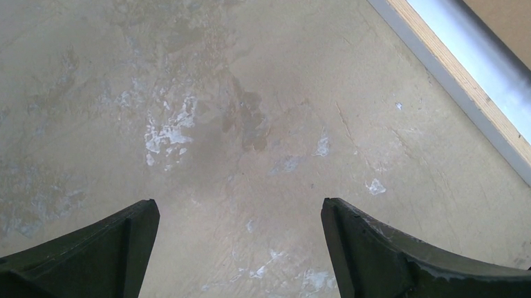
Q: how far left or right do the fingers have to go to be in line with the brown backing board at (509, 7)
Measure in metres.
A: Right: 0.264 m
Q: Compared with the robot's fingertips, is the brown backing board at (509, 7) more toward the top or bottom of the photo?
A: Top
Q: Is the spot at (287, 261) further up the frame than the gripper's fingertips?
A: No
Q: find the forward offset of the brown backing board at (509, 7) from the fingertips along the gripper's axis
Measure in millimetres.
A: Roughly 230 mm
